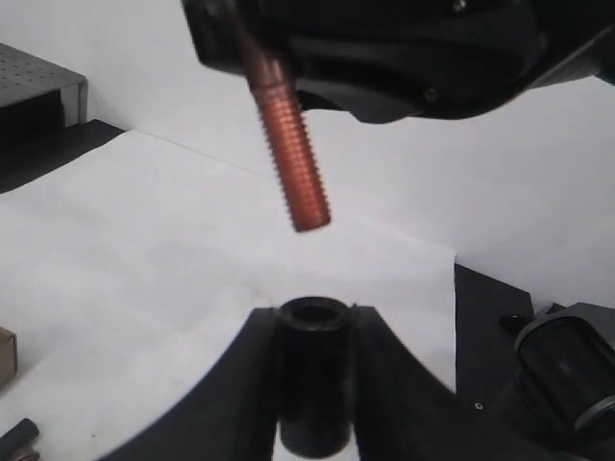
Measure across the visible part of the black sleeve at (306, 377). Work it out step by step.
Real size ≈ 1.6 cm
Edge pixels: (281, 377), (352, 377)
Size in the image = 352 − 281 = 71 px
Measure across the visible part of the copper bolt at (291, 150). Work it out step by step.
Real size ≈ 4.3 cm
Edge pixels: (257, 43), (316, 229)
Size in the image = √((316 − 257)² + (229 − 43)²) = 195 px
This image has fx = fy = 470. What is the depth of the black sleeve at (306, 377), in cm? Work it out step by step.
Depth = focal length × real size ÷ size in the image = 470 × 1.6 ÷ 71 = 10.6 cm
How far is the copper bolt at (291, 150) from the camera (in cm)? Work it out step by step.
Depth = focal length × real size ÷ size in the image = 470 × 4.3 ÷ 195 = 10.4 cm
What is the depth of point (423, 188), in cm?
71.0
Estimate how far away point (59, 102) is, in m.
0.743
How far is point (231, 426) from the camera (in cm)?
6.8
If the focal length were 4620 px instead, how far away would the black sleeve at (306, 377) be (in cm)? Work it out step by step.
Depth = focal length × real size ÷ size in the image = 4620 × 1.6 ÷ 71 = 104.1 cm
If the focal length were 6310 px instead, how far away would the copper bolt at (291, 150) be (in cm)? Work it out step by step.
Depth = focal length × real size ÷ size in the image = 6310 × 4.3 ÷ 195 = 139.1 cm
